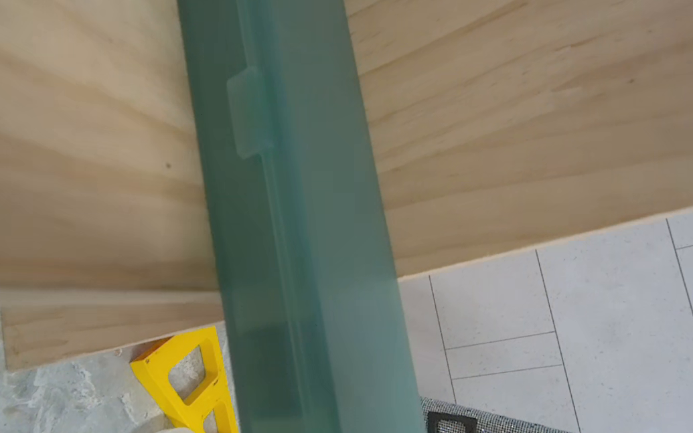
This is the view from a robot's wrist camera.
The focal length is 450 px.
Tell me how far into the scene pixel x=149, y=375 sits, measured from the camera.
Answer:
31.1 centimeters.
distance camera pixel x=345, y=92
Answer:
14.5 centimeters.
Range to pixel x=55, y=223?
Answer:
6.6 centimeters.
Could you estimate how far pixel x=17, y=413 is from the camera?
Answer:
22.9 centimeters.
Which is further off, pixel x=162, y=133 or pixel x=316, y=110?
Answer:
Pixel x=316, y=110.
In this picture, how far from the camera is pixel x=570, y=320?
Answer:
55.3 centimeters.
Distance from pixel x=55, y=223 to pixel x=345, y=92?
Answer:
9.7 centimeters.
